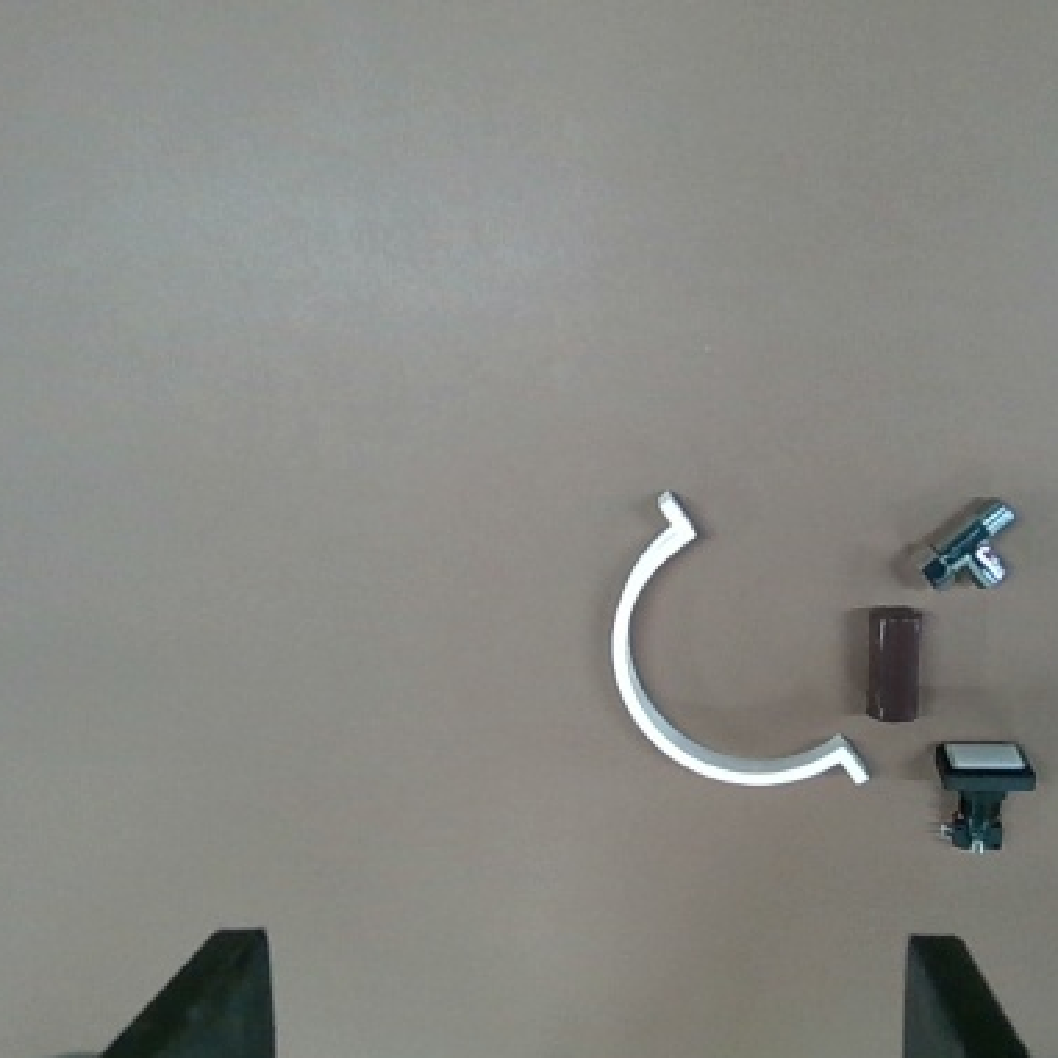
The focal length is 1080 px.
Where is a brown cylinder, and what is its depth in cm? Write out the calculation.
Pixel: (898, 626)
Endpoints: (892, 720), (896, 607)
Apparent size = sqrt((896 - 892)**2 + (720 - 607)**2) = 113 px
Actual size ~ 6.4 cm
Distance = focal length * actual size / apparent size = 1080 * 6.4 / 113 = 61.2 cm
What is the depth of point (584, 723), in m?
0.639
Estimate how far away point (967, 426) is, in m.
0.591
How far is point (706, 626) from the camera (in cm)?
62.2
